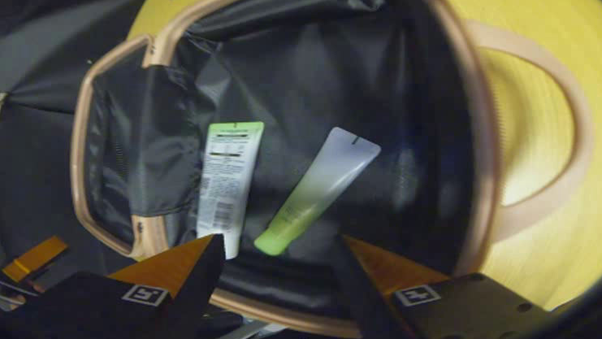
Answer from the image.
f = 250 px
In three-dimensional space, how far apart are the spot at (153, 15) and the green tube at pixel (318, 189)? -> Just about 49.5 centimeters.
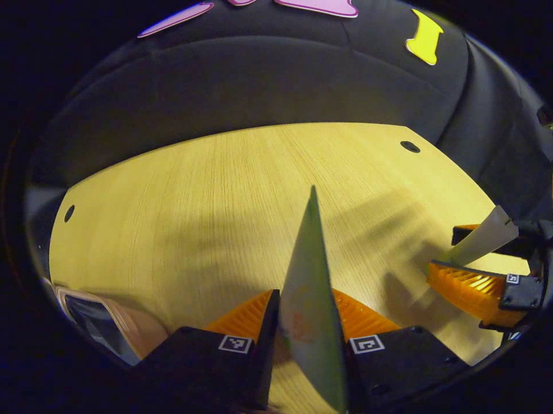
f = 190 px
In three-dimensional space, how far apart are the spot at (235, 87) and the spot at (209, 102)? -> Just about 5.8 centimeters.
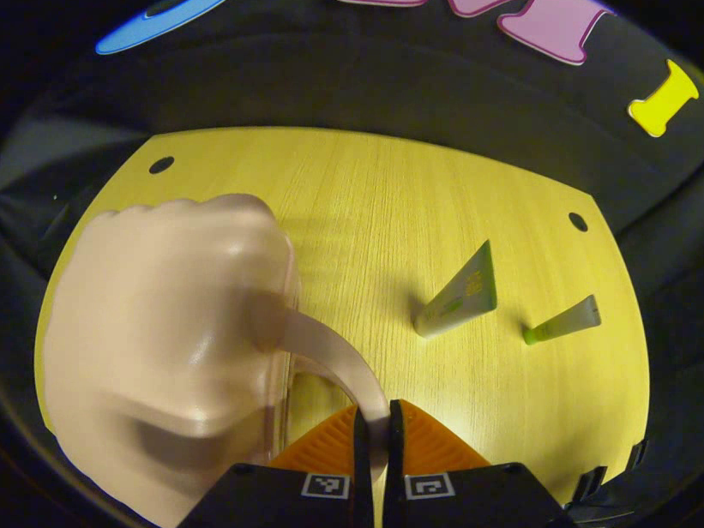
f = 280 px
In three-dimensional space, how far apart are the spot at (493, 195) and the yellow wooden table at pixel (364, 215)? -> Just about 24.8 centimeters.
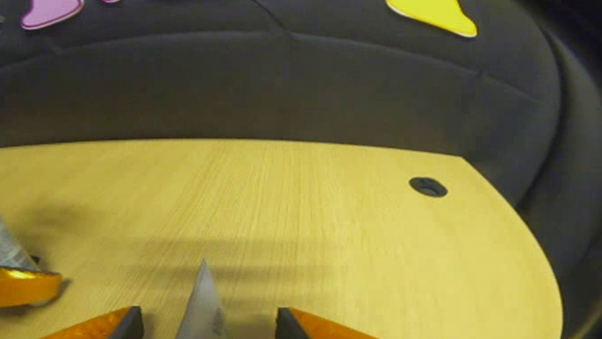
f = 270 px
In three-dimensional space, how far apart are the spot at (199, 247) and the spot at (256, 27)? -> Just about 35.3 centimeters.
